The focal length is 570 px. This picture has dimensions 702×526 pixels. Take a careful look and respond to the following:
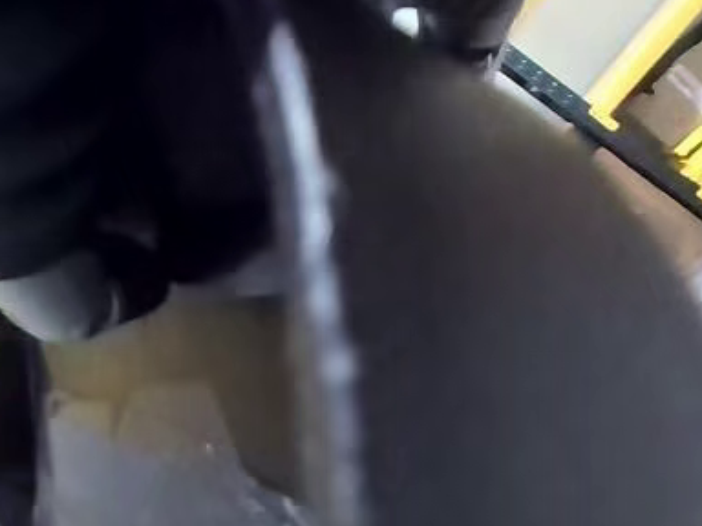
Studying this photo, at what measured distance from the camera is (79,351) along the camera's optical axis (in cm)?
12.9

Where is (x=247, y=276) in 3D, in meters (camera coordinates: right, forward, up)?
(-0.014, 0.076, -0.002)

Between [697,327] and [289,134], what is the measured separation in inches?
2.75

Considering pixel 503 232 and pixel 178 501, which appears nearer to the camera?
pixel 503 232

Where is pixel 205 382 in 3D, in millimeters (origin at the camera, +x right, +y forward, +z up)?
(-25, 95, -20)

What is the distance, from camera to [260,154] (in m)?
0.064

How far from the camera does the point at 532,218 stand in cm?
8.1

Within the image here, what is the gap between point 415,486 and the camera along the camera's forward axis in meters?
0.061

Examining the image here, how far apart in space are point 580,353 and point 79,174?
68 millimetres

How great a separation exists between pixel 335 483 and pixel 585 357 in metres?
0.036

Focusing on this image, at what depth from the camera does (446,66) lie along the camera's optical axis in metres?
0.083

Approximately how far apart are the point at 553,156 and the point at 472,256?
0.079 feet

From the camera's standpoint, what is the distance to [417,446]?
0.196 feet

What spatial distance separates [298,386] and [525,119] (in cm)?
4.9

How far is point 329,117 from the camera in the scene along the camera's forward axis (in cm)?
6.2

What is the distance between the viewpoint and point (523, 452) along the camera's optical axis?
0.065 m

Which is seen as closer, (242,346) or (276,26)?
(276,26)

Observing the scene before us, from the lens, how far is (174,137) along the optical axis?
0.264ft

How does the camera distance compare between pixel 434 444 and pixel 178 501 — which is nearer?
pixel 434 444

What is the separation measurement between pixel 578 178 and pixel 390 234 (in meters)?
0.037

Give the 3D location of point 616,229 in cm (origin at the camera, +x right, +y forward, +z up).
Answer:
(3.7, 9.0, 0.4)
